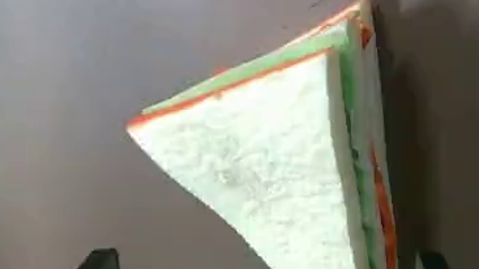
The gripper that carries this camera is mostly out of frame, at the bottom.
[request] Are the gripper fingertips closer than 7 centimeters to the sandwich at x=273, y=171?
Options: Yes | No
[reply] Yes
